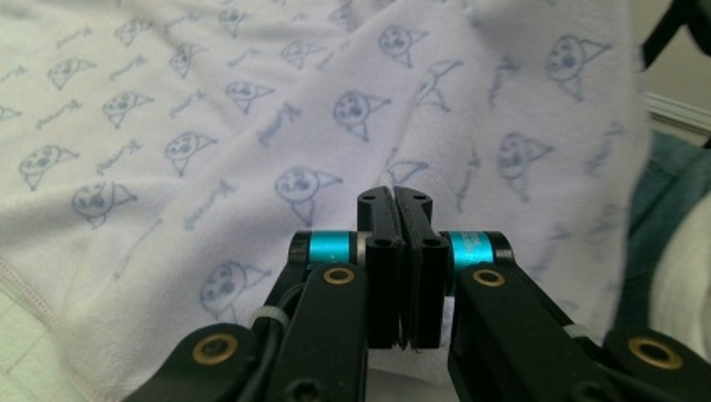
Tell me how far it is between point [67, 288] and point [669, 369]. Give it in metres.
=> 0.208 m or so.
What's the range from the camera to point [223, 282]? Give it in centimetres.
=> The depth is 14.9 cm.
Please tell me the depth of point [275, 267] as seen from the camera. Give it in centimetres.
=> About 15.9 cm from the camera.
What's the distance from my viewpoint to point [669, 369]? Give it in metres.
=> It's about 0.053 m away.
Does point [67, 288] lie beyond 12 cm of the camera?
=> Yes
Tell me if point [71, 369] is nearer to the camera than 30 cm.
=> Yes
